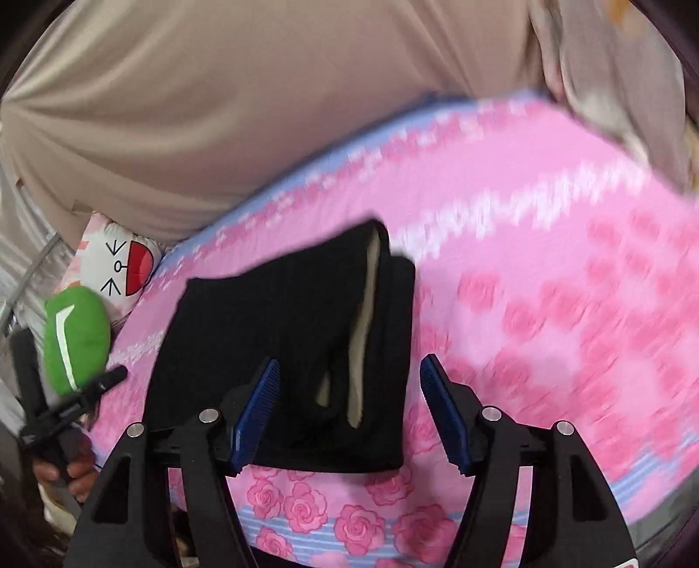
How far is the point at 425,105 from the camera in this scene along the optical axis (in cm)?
45.6

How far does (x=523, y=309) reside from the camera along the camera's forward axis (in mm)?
177

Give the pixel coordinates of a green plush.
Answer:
(76, 336)

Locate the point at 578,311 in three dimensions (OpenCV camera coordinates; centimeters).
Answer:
(17.3, 1.5, 15.0)

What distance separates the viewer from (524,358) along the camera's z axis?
0.156 m

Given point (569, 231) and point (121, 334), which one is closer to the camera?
point (569, 231)

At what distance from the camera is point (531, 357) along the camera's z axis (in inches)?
6.02

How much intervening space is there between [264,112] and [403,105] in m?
0.280

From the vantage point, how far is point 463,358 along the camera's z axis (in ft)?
0.598

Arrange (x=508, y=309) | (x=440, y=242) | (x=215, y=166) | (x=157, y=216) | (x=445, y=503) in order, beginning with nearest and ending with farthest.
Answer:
(x=445, y=503) < (x=508, y=309) < (x=440, y=242) < (x=215, y=166) < (x=157, y=216)

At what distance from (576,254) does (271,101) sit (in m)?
0.530

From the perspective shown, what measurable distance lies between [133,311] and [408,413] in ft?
3.084

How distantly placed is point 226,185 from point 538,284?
2.183 ft

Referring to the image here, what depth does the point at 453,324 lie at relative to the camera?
0.670 ft

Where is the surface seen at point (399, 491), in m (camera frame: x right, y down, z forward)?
(0.033, 0.134, 0.142)

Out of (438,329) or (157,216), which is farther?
(157,216)

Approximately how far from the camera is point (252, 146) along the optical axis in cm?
48.0

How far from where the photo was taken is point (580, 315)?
0.147 meters
